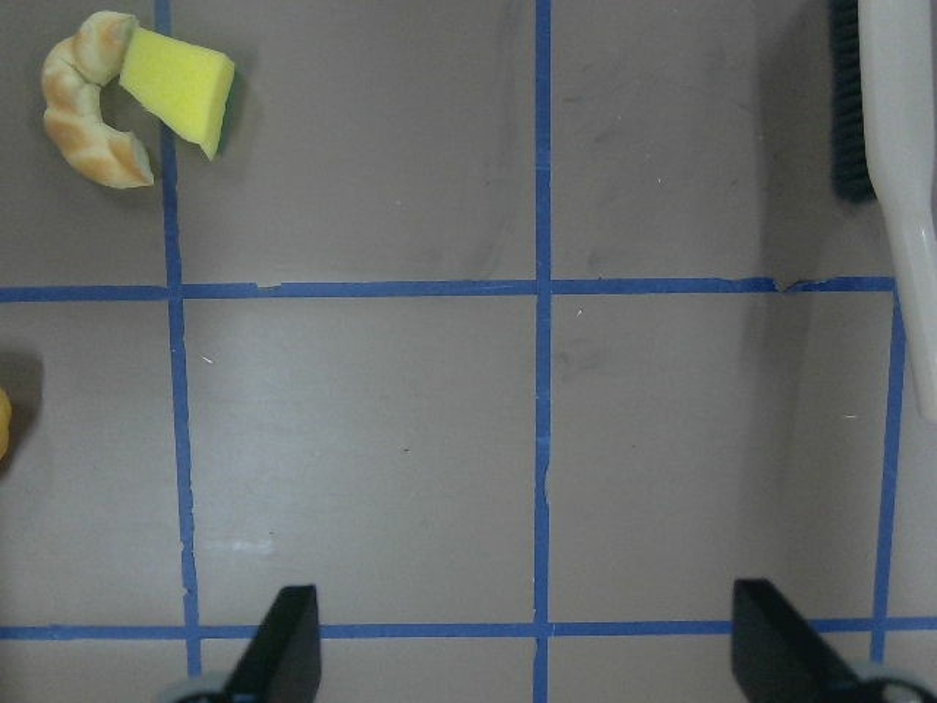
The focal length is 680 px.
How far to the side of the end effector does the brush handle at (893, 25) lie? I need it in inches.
It comes to 8.9 inches right.

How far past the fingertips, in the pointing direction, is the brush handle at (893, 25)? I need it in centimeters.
23.8 centimeters ahead.

